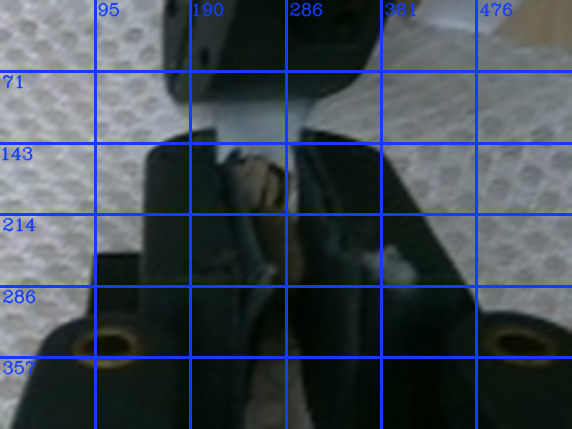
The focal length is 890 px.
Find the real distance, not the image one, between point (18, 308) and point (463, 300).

0.057 meters

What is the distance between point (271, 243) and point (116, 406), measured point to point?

0.033 meters

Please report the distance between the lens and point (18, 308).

0.106 meters

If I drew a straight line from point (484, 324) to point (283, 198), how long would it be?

0.035 meters

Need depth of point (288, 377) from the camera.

0.094 meters

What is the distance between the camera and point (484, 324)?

0.071 meters

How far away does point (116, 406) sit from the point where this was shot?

0.061 meters

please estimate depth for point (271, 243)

0.091 meters

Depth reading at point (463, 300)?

0.073 meters

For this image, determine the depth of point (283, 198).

0.100 meters

